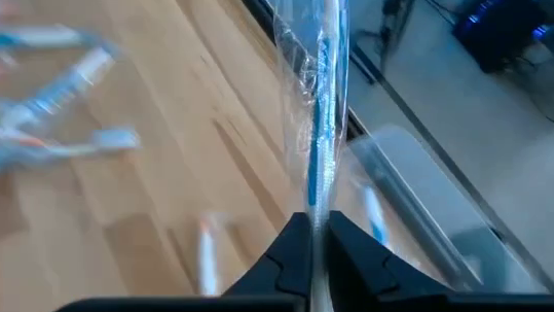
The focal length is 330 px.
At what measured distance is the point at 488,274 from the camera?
0.305 m

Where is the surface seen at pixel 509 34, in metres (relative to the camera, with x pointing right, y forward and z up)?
(1.611, 2.261, 0.842)

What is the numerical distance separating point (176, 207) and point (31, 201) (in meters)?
0.110

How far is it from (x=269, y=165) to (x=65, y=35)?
258 millimetres

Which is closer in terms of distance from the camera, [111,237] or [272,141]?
[111,237]

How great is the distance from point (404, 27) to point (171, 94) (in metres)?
1.721

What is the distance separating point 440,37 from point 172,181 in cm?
265.8

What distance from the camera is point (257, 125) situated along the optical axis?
1.246ft

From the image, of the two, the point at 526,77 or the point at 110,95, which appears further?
the point at 526,77

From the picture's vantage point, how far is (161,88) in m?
0.367

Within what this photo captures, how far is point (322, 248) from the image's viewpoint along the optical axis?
91 millimetres

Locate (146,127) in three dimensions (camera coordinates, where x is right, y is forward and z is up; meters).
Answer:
(-0.129, 0.336, 0.028)

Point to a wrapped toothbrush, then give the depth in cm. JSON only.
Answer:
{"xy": [316, 136], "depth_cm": 12.2}

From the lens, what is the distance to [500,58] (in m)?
2.320

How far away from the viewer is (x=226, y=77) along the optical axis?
1.326 feet

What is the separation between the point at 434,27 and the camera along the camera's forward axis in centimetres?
250.3

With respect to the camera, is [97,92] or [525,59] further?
[525,59]

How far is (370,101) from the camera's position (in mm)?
1804
